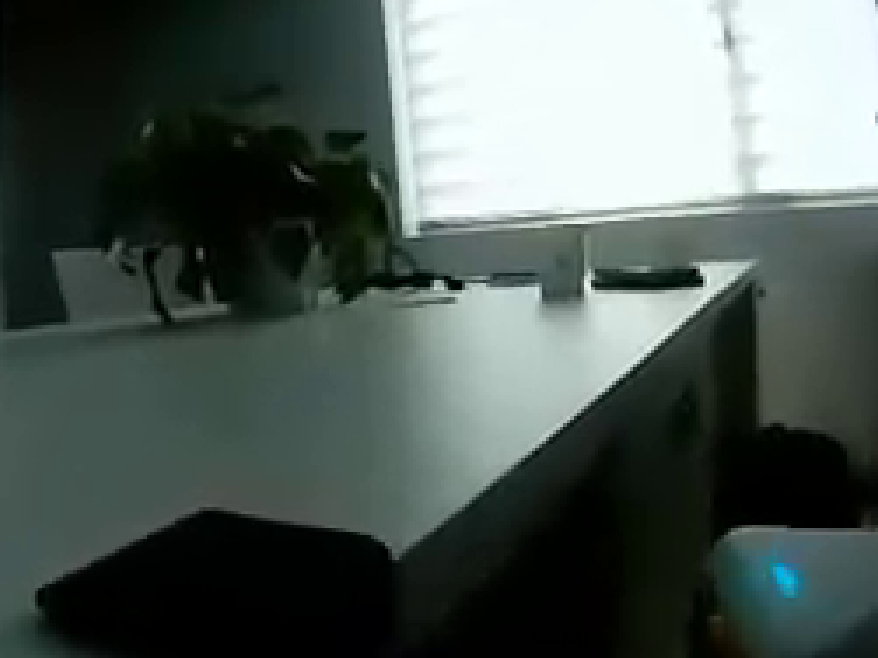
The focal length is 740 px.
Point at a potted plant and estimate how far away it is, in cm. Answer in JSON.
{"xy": [267, 215], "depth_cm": 95.5}
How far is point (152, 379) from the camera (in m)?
0.453
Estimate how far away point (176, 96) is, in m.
3.207
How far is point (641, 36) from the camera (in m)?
2.133
